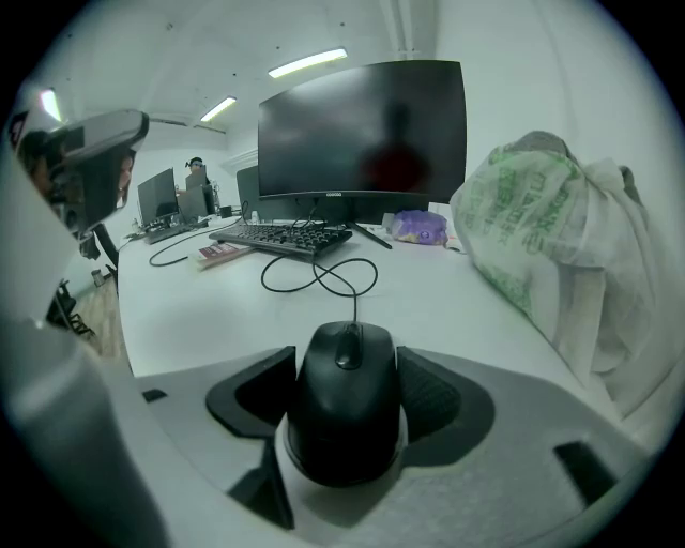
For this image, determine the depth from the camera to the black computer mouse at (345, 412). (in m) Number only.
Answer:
0.062
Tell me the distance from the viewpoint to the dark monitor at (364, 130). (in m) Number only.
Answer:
0.323
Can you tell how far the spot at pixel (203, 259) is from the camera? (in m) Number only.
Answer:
0.256
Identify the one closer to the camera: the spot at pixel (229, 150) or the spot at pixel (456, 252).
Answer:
spot at pixel (456, 252)
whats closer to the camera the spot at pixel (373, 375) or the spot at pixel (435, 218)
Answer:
spot at pixel (373, 375)
